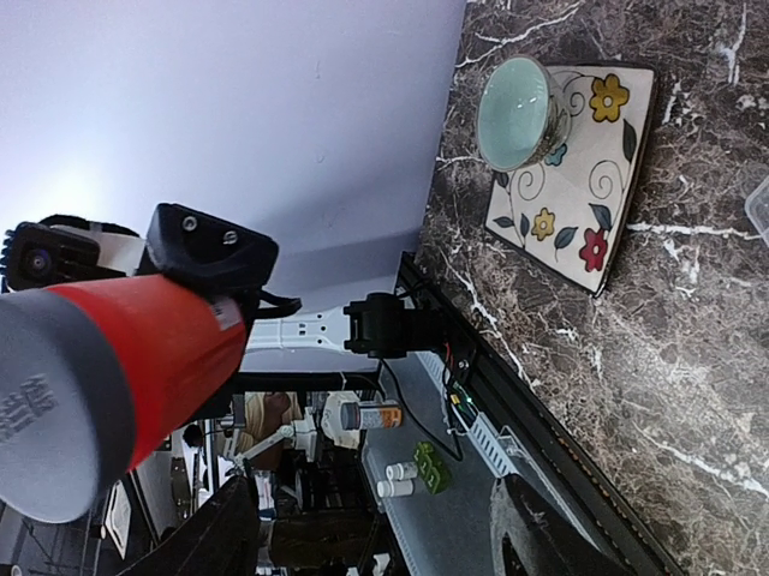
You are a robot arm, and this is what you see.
Which edge of the image, left or right, is the grey cap seen at 67,429 closer to than the gripper is?
Left
Which side of the grey cap seen at 67,429 is its far side from the gripper, right or left, as the camera sees it?
Left
